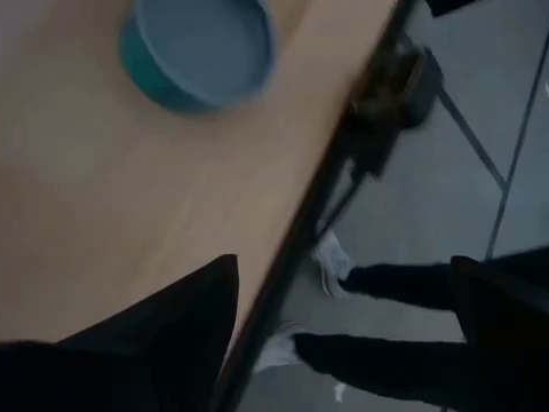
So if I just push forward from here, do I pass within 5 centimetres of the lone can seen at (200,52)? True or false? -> false
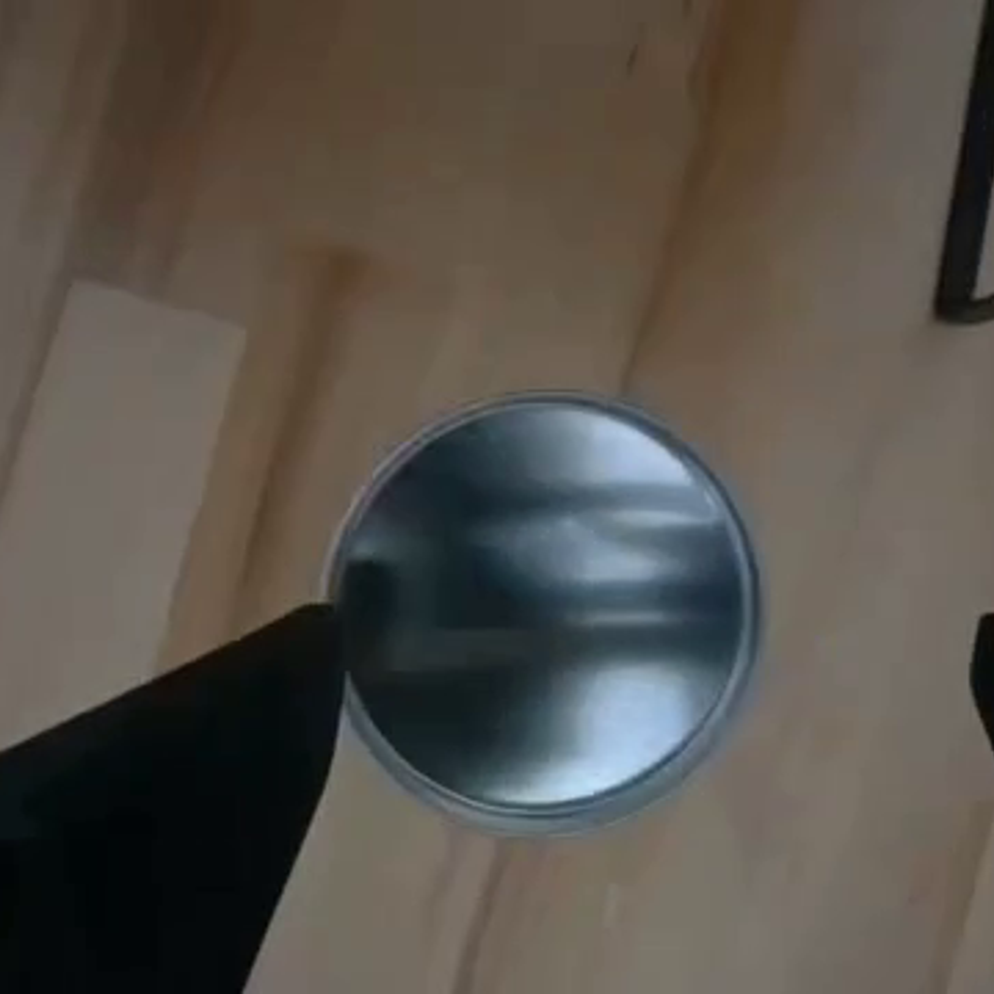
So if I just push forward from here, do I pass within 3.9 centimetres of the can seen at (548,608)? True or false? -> true
